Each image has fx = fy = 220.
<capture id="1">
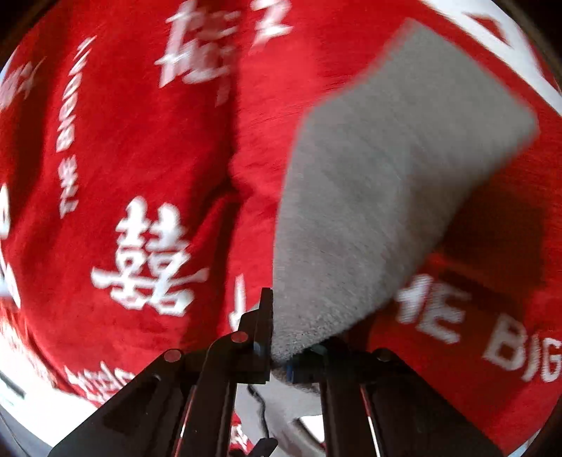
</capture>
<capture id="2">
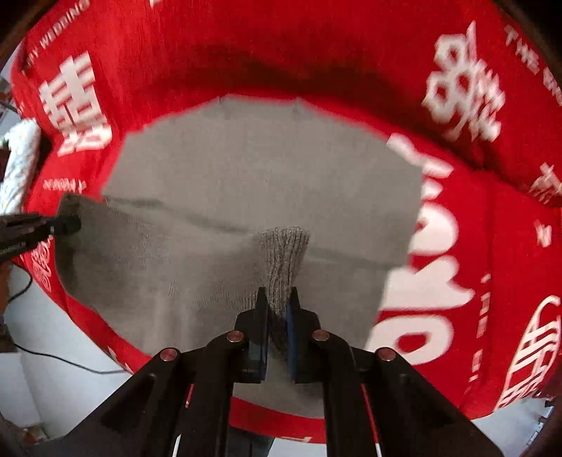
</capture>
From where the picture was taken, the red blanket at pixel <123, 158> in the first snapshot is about 264 mm away.
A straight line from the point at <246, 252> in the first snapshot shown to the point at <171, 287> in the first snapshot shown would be 164 mm long.
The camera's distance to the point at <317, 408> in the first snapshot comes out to 174 mm.
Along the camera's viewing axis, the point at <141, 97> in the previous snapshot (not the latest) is 237 mm out.
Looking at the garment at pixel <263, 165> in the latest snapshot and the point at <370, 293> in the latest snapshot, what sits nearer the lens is the point at <370, 293> in the latest snapshot.
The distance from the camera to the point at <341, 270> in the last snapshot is 219 mm.
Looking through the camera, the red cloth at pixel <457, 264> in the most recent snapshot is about 208 mm away.
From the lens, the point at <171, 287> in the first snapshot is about 340 mm away.
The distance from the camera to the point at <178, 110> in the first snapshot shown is 259 mm.
